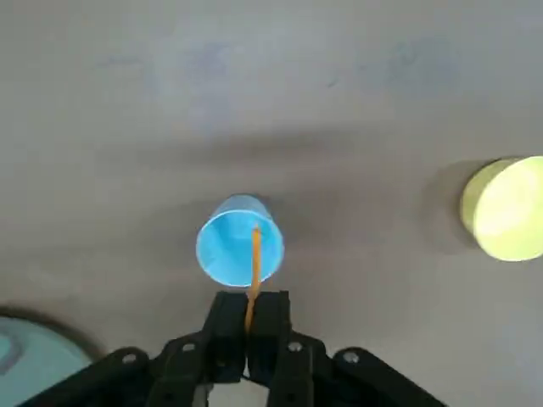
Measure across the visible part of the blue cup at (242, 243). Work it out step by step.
Real size ≈ 7.9 cm
Endpoints: (210, 276), (270, 216)
Size in the image = √((270 - 210)² + (276 - 216)²) = 85 px
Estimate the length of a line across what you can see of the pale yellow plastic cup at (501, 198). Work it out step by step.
Real size ≈ 11.1 cm
Endpoints: (501, 159), (501, 259)
Size in the image = 259 - 159 = 100 px
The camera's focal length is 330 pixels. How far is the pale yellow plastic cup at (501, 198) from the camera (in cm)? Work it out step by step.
Depth = focal length × real size / size in the image = 330 × 11.1 / 100 = 36.6 cm
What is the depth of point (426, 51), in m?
0.332
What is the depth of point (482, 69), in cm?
34.2
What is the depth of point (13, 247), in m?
0.364
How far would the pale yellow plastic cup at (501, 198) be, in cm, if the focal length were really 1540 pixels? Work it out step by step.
Depth = focal length × real size / size in the image = 1540 × 11.1 / 100 = 170.9 cm
